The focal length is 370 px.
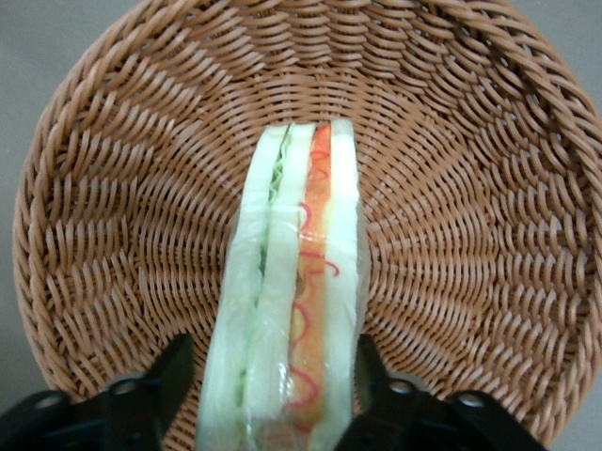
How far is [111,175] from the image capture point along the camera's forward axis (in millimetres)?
199

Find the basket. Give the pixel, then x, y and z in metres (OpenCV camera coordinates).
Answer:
(114, 215), at (-0.109, -0.008, 0.209)

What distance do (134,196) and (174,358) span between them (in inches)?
4.64

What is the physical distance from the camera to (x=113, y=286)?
214 mm

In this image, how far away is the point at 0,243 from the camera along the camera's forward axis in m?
0.23

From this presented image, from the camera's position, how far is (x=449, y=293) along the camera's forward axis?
0.22 meters

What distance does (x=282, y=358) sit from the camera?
11.6cm

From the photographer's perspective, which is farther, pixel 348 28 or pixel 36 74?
pixel 36 74

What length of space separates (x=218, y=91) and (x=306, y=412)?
0.17 m

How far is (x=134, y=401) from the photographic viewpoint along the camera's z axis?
0.10m

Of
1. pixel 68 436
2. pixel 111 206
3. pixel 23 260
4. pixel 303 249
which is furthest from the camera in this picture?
pixel 111 206

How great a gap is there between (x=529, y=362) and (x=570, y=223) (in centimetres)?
7.7

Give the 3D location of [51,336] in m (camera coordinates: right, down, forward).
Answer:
(-0.128, 0.054, 0.184)

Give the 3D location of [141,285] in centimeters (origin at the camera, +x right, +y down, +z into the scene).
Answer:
(-9.9, 3.3, 22.1)

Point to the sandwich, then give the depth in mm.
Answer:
(291, 282), 130 mm

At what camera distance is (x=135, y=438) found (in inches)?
3.28

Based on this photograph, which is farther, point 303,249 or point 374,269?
point 374,269

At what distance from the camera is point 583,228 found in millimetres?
173

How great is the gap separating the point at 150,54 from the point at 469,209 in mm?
187
